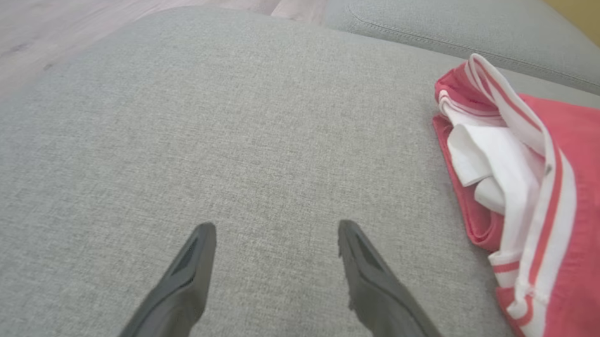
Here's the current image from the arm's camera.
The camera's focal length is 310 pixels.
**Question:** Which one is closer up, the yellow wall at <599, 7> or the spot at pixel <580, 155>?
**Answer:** Measured from the camera, the closer of the yellow wall at <599, 7> and the spot at pixel <580, 155> is the spot at pixel <580, 155>.

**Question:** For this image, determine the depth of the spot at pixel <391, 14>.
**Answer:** From the viewpoint of this photo, the spot at pixel <391, 14> is 55.6 cm away.

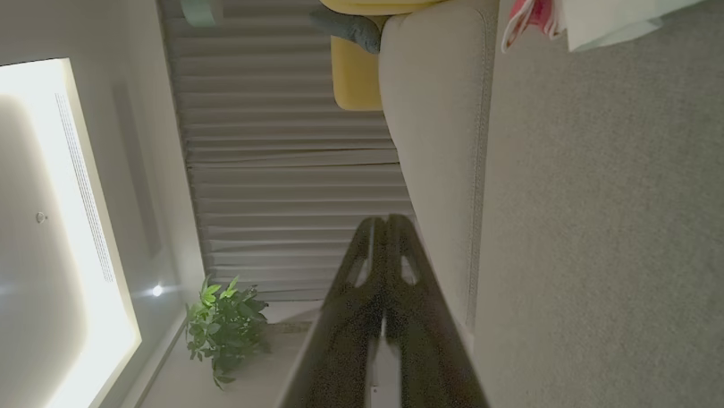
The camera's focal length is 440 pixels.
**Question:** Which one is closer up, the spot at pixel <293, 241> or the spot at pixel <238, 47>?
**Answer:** Measured from the camera, the closer of the spot at pixel <293, 241> and the spot at pixel <238, 47> is the spot at pixel <238, 47>.

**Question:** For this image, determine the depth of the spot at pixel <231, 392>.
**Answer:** From the viewpoint of this photo, the spot at pixel <231, 392> is 347.4 cm away.

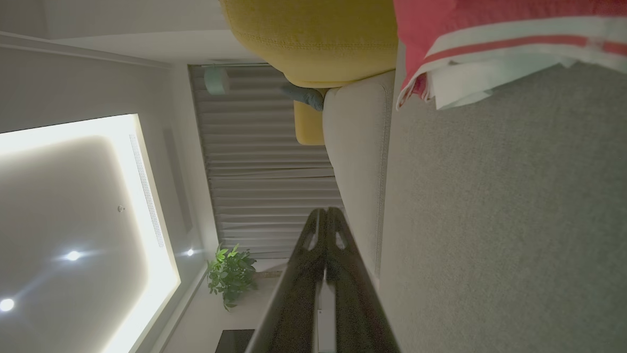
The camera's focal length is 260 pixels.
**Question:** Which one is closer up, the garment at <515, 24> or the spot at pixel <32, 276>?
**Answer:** Measured from the camera, the closer of the garment at <515, 24> and the spot at pixel <32, 276> is the garment at <515, 24>.

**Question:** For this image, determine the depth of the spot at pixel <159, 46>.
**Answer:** From the viewpoint of this photo, the spot at pixel <159, 46> is 219.5 cm away.

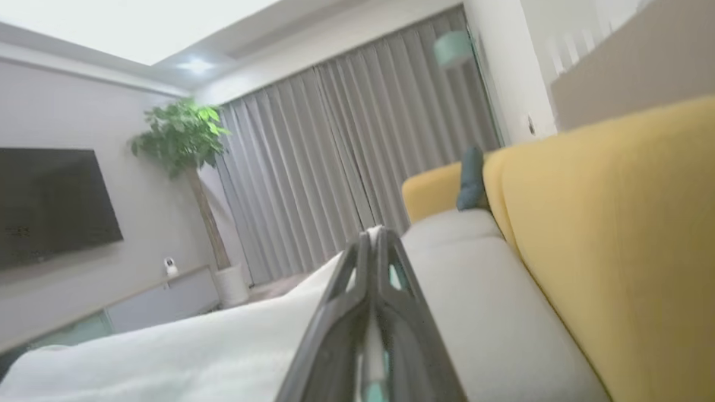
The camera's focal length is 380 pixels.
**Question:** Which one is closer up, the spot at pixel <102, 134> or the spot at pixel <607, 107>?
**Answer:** Measured from the camera, the closer of the spot at pixel <102, 134> and the spot at pixel <607, 107> is the spot at pixel <607, 107>.

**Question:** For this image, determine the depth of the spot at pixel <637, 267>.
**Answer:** From the viewpoint of this photo, the spot at pixel <637, 267> is 41.8 cm away.

